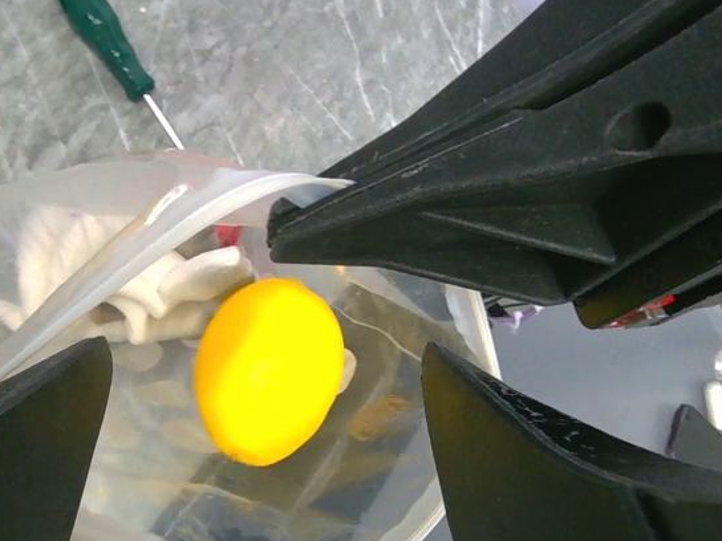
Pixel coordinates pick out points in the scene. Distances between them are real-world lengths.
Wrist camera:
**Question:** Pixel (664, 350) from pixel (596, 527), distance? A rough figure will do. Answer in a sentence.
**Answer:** Measured in 3D, the distance from pixel (664, 350) to pixel (596, 527) is 0.73 meters.

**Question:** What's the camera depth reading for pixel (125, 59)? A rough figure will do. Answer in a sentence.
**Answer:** The camera is separated from pixel (125, 59) by 0.36 meters.

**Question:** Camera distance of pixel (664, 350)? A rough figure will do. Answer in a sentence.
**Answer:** Pixel (664, 350) appears at a camera distance of 0.72 meters.

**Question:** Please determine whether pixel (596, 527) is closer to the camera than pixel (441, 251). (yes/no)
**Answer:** Yes.

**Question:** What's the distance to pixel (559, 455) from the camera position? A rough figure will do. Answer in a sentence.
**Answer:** The picture puts pixel (559, 455) at a depth of 0.08 meters.

